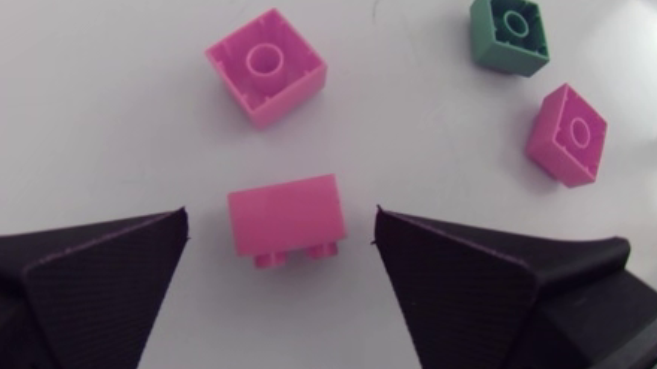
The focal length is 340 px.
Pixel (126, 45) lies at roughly 12.8 cm from the camera.
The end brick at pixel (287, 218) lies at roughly 9.3 cm from the camera.
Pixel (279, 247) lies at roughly 9.3 cm from the camera.
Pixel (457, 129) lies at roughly 13.3 cm from the camera.
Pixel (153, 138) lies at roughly 12.4 cm from the camera.
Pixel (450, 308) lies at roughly 7.2 cm from the camera.
